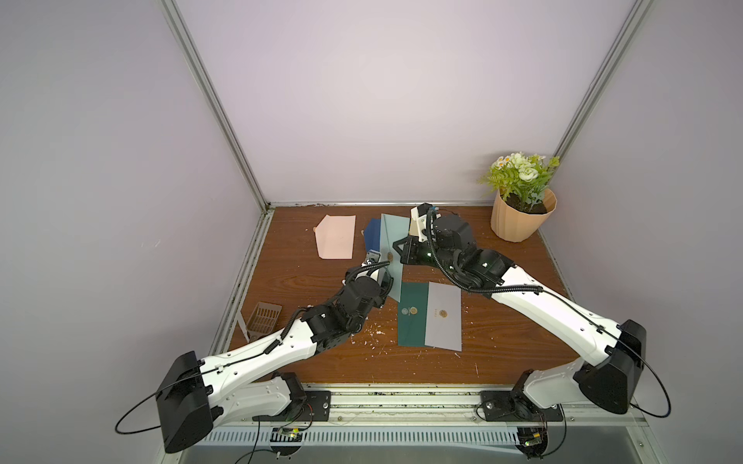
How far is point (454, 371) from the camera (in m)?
0.809
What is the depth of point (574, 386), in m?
0.492
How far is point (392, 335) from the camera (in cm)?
87.3
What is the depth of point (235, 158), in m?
1.044
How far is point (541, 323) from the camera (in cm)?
47.6
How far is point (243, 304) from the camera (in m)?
0.952
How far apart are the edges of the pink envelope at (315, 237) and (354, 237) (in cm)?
15.4
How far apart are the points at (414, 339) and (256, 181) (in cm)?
88.0
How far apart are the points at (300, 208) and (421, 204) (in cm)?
75.6
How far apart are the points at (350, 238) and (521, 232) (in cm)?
65.5
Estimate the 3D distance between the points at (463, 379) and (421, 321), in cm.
19.5
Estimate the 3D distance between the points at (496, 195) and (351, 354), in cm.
75.6
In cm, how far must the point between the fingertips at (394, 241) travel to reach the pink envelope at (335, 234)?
45.8
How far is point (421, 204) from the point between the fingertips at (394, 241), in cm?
12.6
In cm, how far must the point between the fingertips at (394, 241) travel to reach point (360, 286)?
19.8
